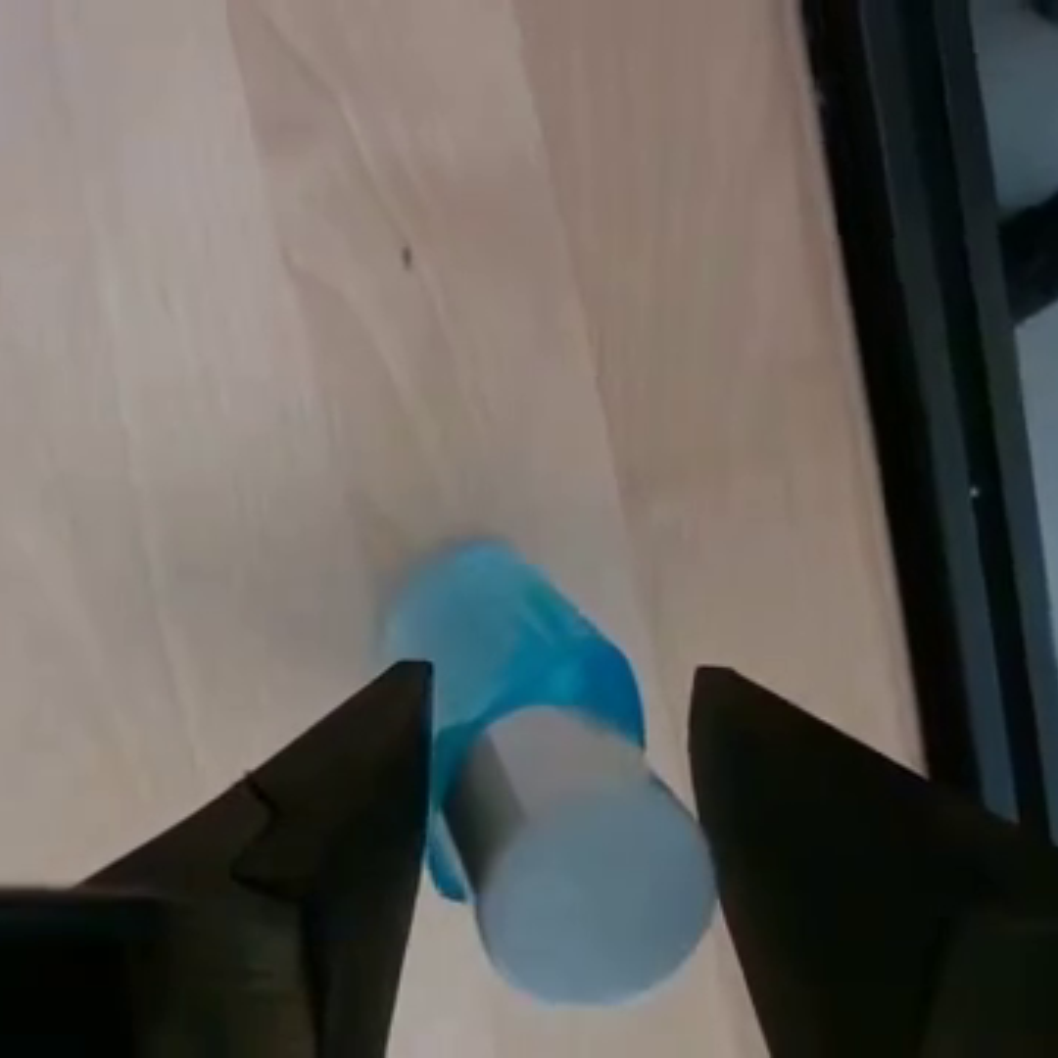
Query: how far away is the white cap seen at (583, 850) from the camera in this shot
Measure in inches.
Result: ~3.3in.
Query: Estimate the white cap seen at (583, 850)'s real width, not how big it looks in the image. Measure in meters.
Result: ~0.020m.
